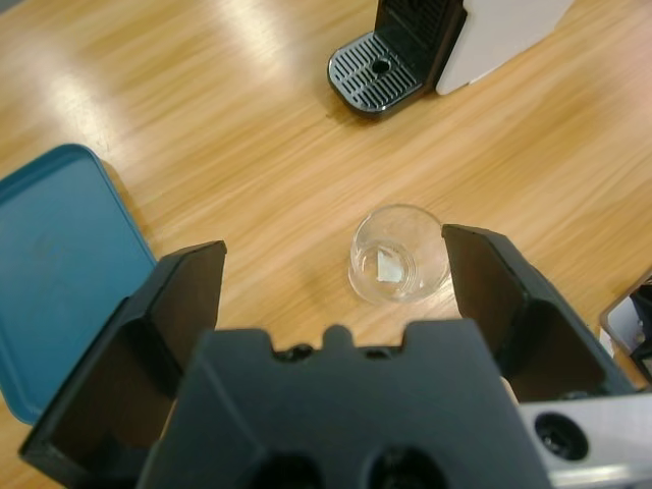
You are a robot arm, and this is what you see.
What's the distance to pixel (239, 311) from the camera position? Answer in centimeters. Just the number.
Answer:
28
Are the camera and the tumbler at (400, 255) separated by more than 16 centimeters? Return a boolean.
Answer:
True
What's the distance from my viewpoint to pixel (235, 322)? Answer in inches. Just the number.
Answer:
11
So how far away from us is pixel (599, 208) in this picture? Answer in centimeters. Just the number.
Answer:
31
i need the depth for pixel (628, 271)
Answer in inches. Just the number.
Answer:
12
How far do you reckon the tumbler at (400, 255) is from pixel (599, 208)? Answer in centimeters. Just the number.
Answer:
22
